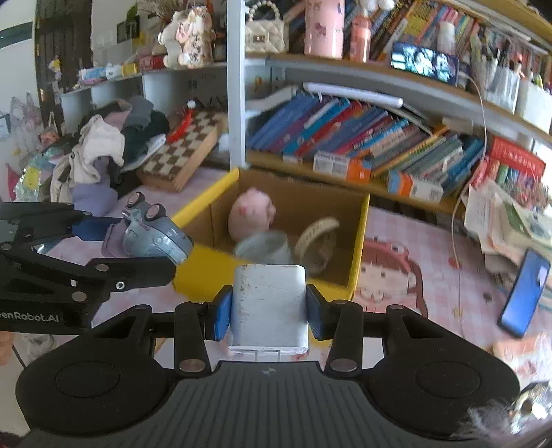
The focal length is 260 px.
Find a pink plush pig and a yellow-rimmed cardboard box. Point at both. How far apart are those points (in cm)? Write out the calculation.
Pink plush pig: pixel (254, 212), depth ~ 39.1 cm
Yellow-rimmed cardboard box: pixel (302, 203), depth ~ 43.8 cm
Offset in the image plane ~ 8.2 cm
Depth offset = 43.8 - 39.1 = 4.7 cm
Straight-line distance = sqrt(offset in the image plane**2 + depth offset**2) = sqrt(8.2**2 + 4.7**2) = 9.5 cm
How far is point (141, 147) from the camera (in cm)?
64.5
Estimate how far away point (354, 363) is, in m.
0.05
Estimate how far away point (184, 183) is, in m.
0.61
